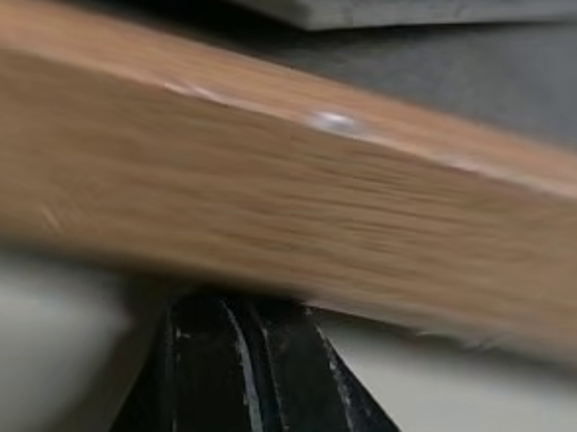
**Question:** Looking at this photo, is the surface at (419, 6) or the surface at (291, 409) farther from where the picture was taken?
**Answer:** The surface at (419, 6) lies farther out.

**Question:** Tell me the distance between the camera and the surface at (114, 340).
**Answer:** Roughly 9.3 cm.

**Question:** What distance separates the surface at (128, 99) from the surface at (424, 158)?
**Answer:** roughly 2.7 cm

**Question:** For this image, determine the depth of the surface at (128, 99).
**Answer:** I'd say 6.4 cm.

